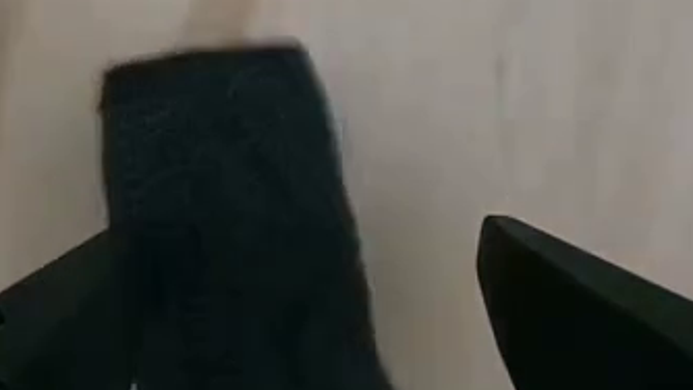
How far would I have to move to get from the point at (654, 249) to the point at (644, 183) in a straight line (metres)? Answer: About 0.015 metres
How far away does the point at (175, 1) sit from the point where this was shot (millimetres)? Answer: About 132 millimetres
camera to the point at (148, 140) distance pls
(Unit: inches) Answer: About 4.7 inches
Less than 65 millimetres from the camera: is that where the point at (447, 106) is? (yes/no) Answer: No
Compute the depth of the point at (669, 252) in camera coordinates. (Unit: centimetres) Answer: About 16.5 centimetres
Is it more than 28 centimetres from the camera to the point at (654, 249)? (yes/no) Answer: No
